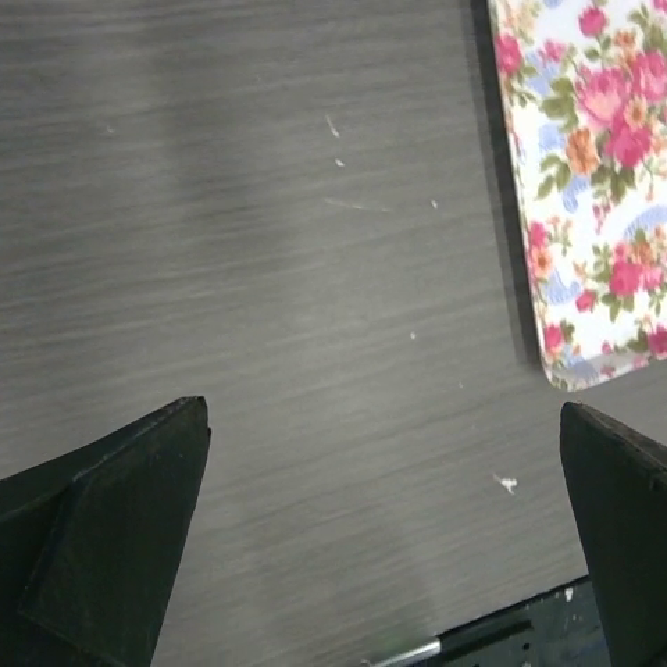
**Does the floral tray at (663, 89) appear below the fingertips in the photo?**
Nope.

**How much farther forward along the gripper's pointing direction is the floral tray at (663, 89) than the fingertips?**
24.4 cm.

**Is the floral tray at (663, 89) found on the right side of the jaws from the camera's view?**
Yep.

